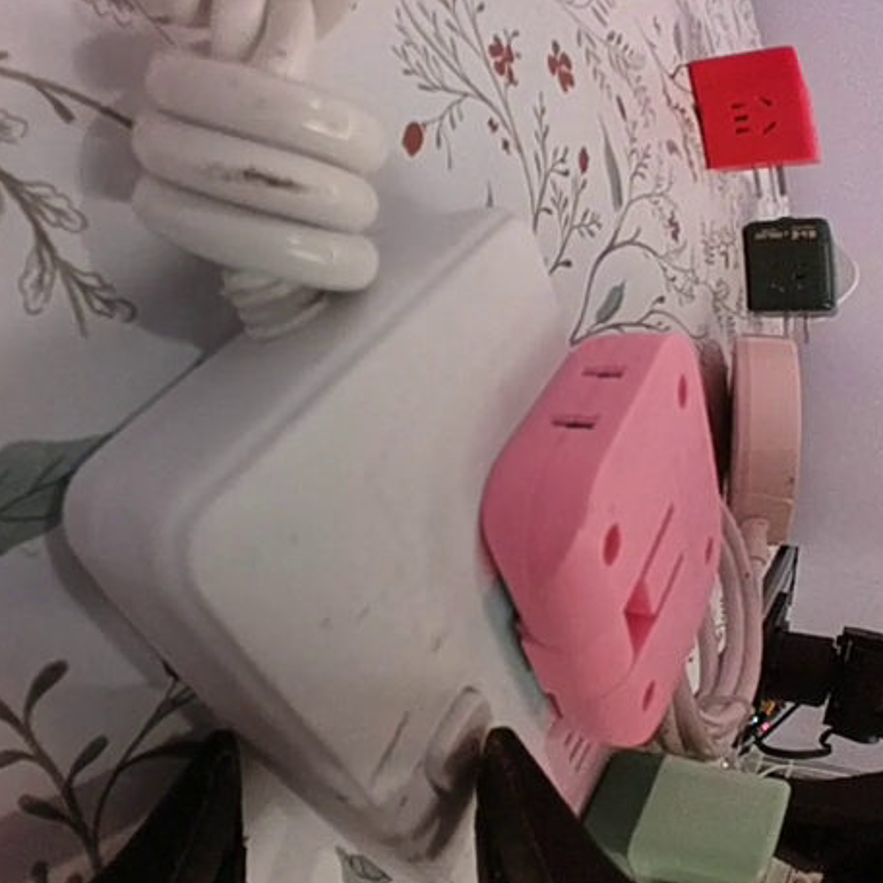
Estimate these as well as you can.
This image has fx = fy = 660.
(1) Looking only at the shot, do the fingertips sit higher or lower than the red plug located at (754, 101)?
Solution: Lower
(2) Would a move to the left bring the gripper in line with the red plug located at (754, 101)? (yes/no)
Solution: No
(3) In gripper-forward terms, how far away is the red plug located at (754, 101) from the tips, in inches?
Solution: 9.6
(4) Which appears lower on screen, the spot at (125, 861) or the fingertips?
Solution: The spot at (125, 861)
